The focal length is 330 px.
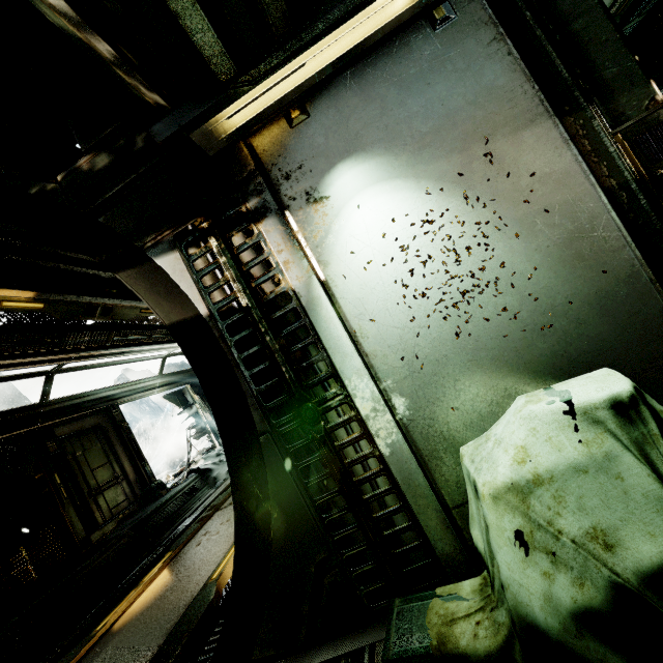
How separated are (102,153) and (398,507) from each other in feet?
10.1

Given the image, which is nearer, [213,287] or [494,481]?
[494,481]

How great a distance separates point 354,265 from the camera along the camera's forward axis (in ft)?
6.76

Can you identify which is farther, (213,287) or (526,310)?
(213,287)

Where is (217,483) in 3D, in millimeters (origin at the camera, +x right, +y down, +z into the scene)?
(-2995, 3970, 8672)

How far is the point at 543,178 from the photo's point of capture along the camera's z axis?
73.7 inches

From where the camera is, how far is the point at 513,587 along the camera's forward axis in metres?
1.21

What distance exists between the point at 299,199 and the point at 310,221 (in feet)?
0.51

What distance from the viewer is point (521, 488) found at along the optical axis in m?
1.31

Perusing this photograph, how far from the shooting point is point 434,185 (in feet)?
6.47

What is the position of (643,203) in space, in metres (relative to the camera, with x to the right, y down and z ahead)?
(1.69, -0.69, 1.79)

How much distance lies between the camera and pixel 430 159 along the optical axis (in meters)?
1.97

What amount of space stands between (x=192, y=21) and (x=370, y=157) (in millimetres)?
1067

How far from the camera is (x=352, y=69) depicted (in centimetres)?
204

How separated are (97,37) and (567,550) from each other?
2.95m

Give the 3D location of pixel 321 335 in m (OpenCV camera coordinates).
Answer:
(-0.06, 0.02, 2.08)

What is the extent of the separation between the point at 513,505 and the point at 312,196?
6.30 ft

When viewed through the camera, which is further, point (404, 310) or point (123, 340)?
point (123, 340)

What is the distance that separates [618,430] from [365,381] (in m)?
1.18

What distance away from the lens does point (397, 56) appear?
1989 mm

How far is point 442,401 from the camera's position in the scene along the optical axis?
1993 millimetres

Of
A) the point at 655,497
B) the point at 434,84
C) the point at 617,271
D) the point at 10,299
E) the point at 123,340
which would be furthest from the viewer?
the point at 123,340

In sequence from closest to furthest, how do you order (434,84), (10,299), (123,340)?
(434,84) < (10,299) < (123,340)
